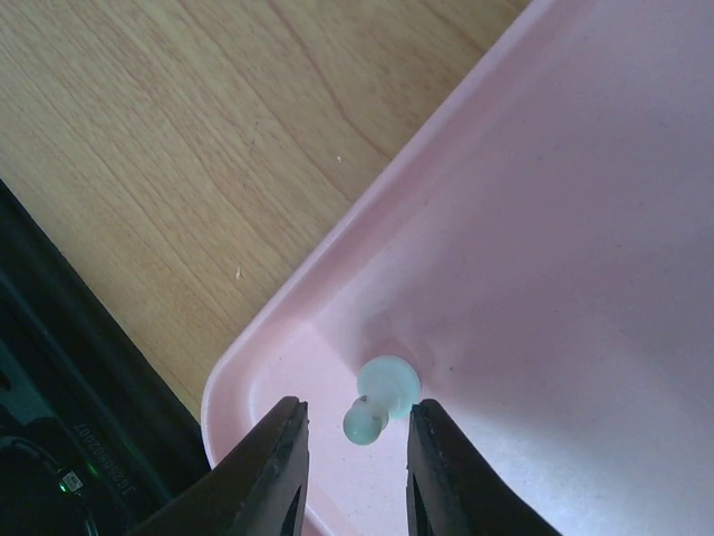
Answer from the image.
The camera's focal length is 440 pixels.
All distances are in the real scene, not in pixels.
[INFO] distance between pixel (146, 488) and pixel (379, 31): 6.8 inches
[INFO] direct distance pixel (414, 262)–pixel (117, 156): 3.9 inches
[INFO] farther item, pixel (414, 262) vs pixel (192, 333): pixel (192, 333)
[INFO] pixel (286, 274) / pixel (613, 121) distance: 3.2 inches
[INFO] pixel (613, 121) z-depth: 3.1 inches
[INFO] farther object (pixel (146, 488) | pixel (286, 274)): pixel (146, 488)
